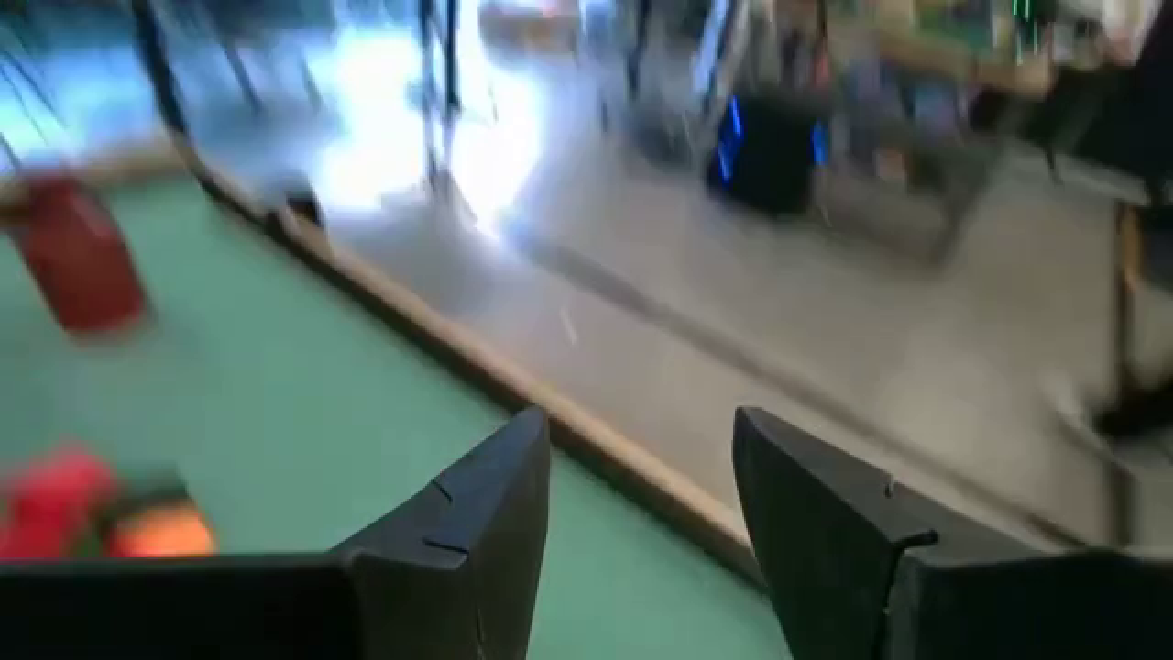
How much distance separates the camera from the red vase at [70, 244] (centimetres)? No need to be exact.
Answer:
41
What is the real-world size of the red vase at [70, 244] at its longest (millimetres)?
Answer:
116
